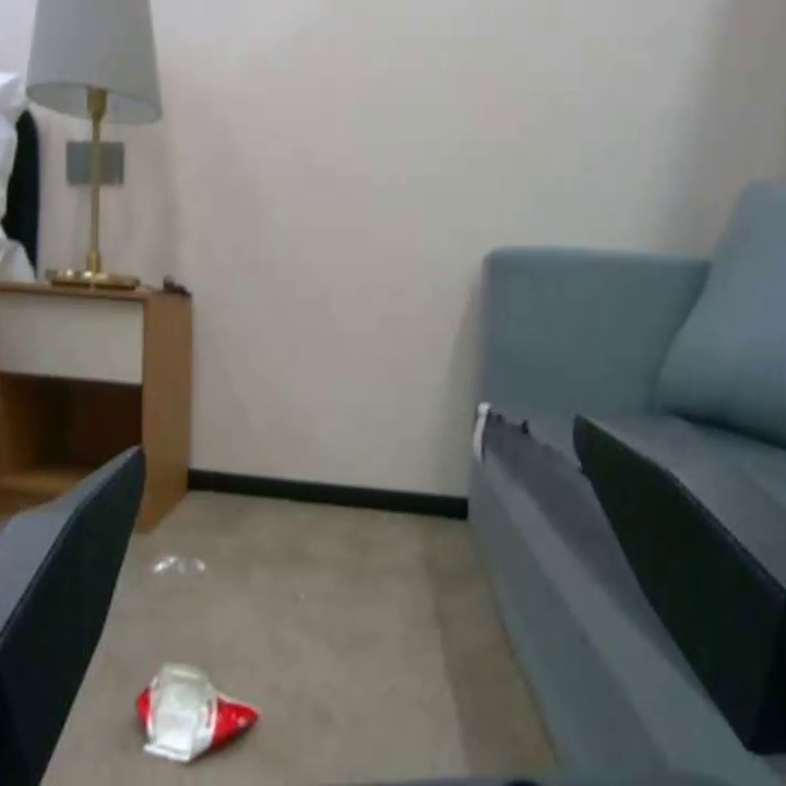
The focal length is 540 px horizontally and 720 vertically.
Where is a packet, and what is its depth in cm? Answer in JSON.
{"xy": [193, 712], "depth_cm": 68.9}
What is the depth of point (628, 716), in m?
0.47
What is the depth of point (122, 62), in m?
1.24
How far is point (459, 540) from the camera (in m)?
1.37
